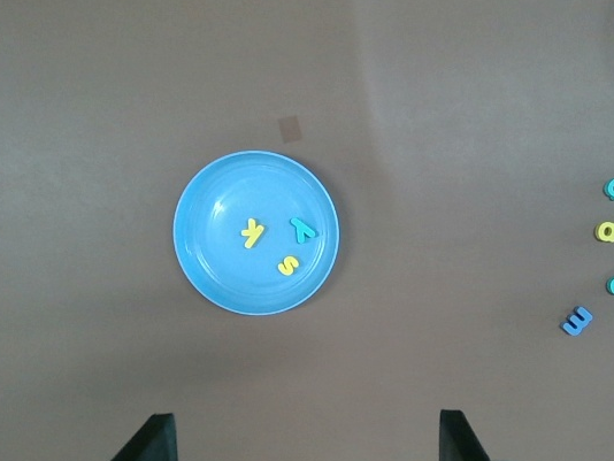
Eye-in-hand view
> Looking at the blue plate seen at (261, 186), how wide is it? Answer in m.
0.196 m.
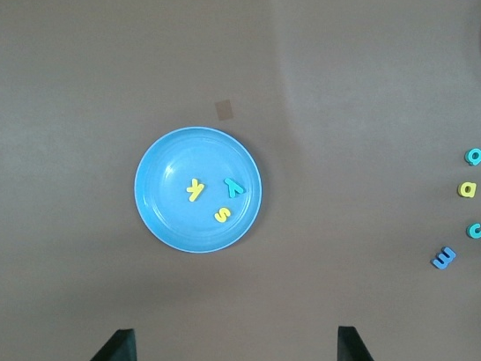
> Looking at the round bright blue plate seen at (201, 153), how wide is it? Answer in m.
0.195 m.
